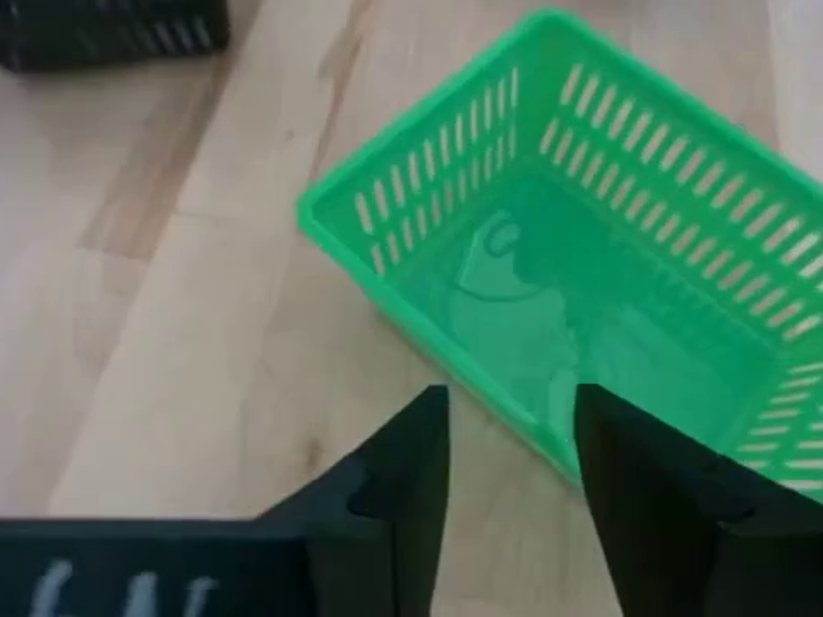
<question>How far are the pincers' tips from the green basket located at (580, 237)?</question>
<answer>4.5 inches</answer>
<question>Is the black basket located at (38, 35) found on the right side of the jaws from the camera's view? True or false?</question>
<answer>false</answer>
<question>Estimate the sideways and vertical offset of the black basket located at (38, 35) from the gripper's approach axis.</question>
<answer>left by 6.4 inches and up by 3.1 inches</answer>
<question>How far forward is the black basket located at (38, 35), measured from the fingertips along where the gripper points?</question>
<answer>4.9 inches</answer>
